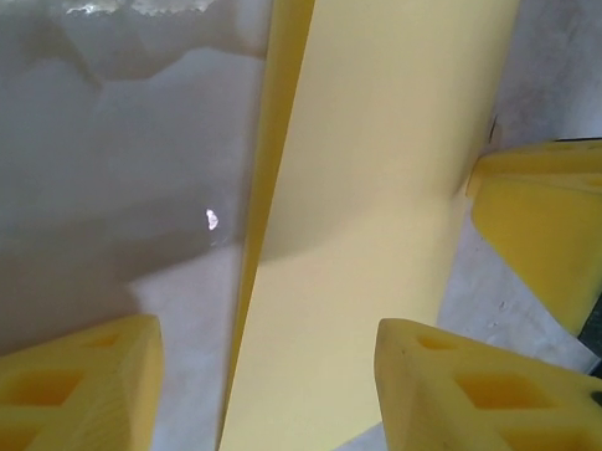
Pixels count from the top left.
- Check whether the strip at x=399, y=108 sits less than 10 centimetres away from the jaw tips.
- yep
